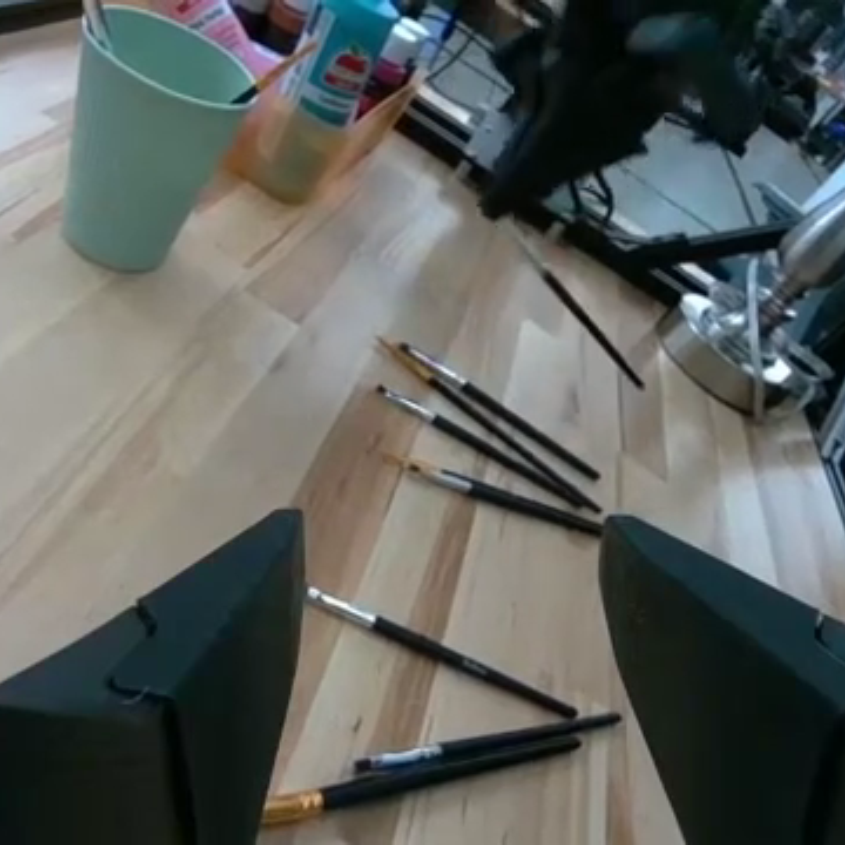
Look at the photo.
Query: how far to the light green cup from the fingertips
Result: ~289 mm
